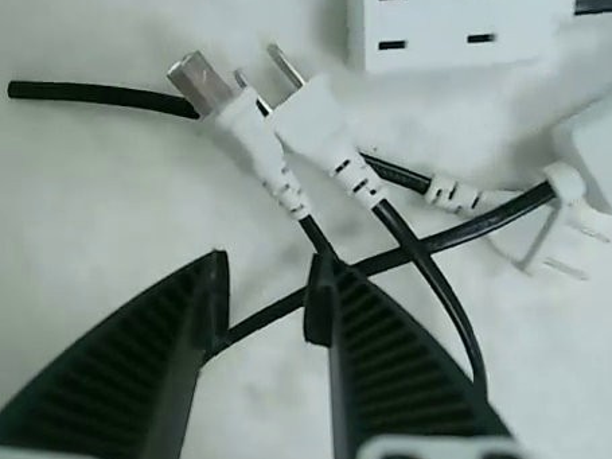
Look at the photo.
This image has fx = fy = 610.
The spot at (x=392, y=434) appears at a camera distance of 8.6 centimeters.
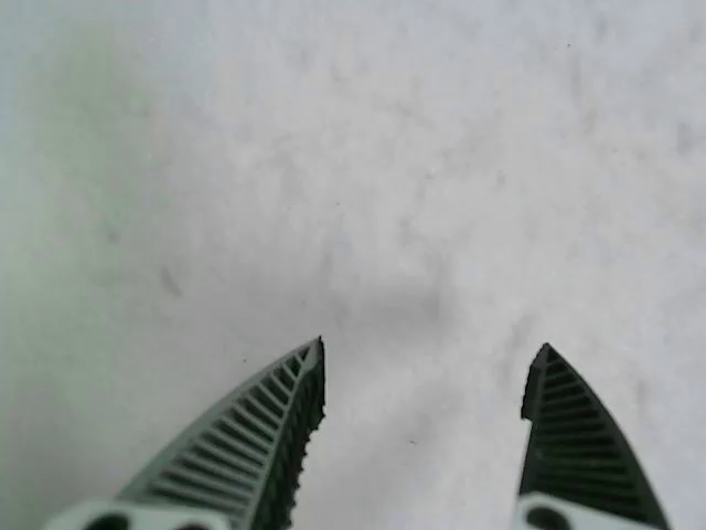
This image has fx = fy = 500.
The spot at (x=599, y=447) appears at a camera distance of 8.8 centimeters.
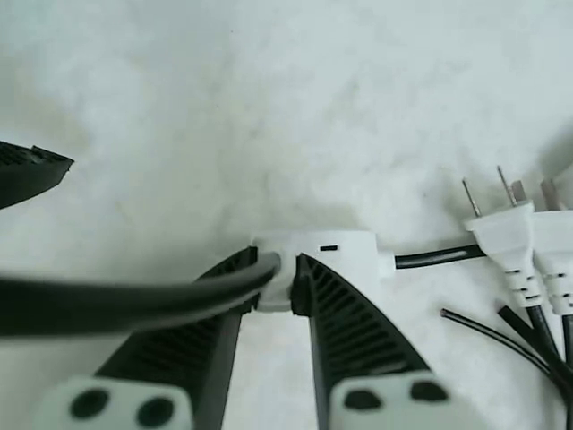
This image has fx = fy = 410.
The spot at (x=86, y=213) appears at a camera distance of 17.1 centimeters.
